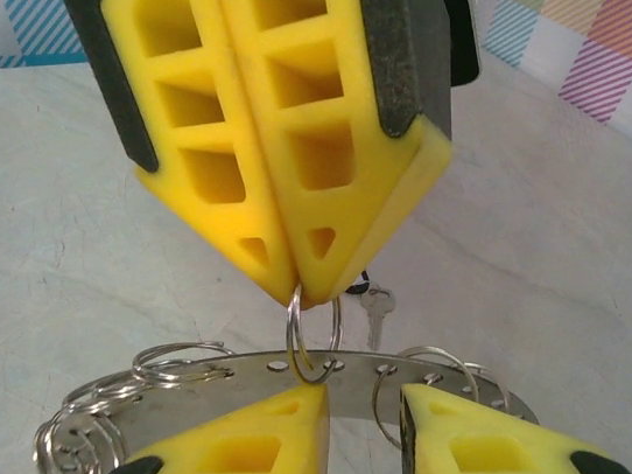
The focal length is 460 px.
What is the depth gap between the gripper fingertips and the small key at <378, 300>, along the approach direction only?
Approximately 8.1 inches.
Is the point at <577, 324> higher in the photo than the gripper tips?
Yes.
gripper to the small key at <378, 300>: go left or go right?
The answer is right.
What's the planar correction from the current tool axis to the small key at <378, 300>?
It's 0.5 inches to the right and 4.5 inches down.
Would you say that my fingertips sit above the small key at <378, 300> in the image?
No.
